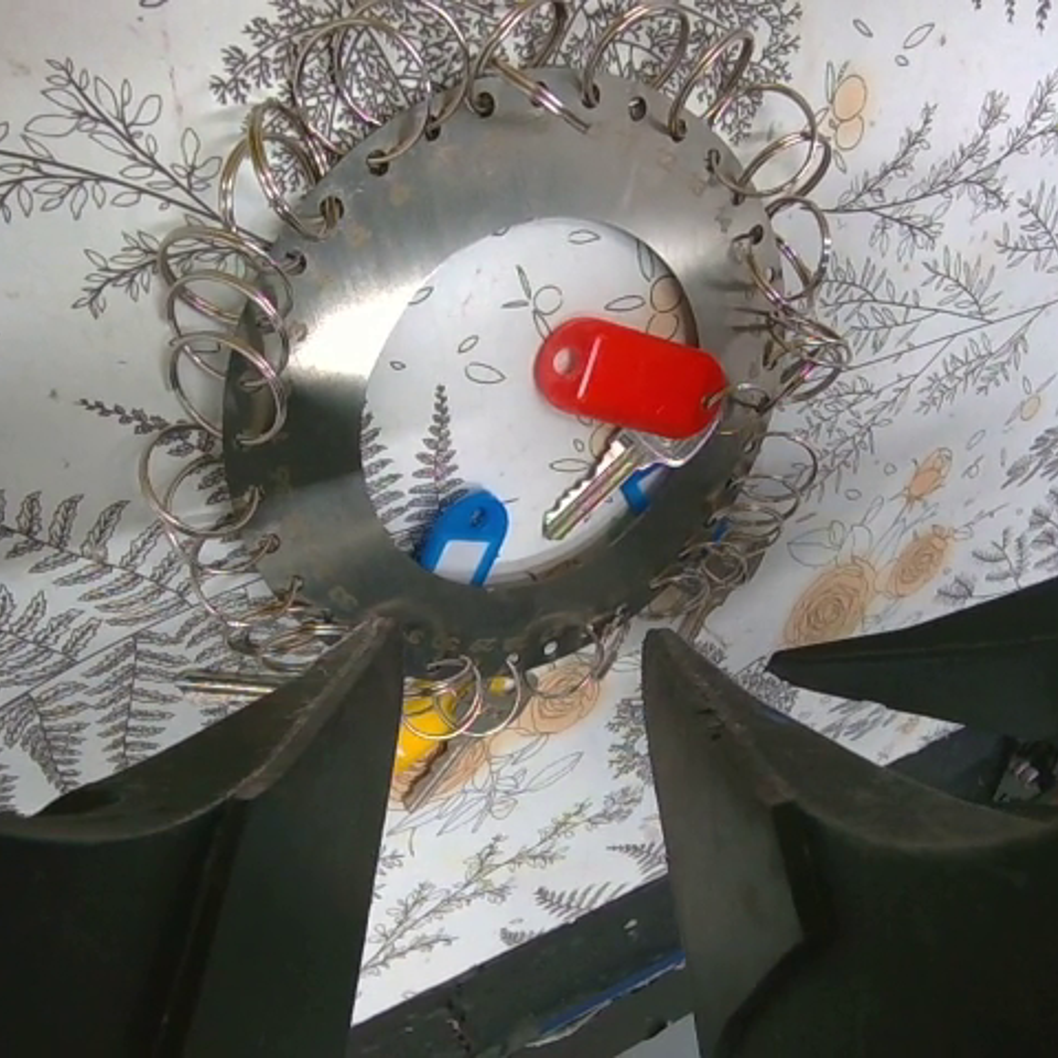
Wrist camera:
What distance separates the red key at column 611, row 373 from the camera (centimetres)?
19.5 centimetres
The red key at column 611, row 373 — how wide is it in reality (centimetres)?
2.1 centimetres
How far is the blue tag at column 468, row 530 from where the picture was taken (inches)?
7.9 inches
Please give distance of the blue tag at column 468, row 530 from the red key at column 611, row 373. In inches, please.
1.9 inches
